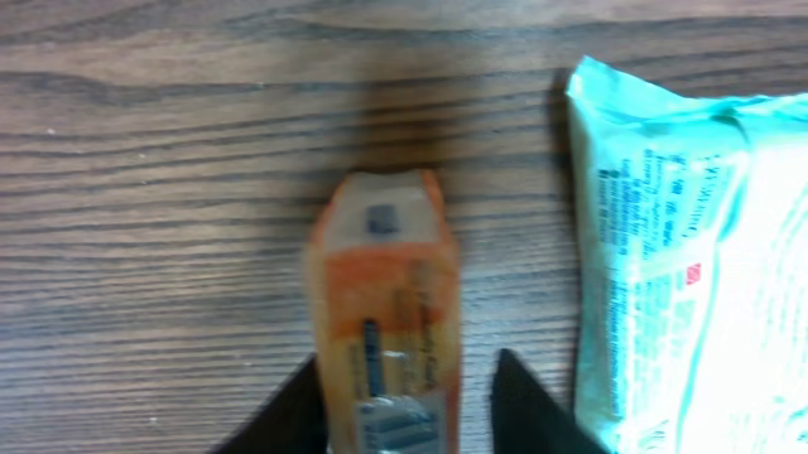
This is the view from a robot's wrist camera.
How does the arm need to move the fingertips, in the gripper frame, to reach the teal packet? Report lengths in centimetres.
right by 5.8, up by 4.8, forward by 0.8
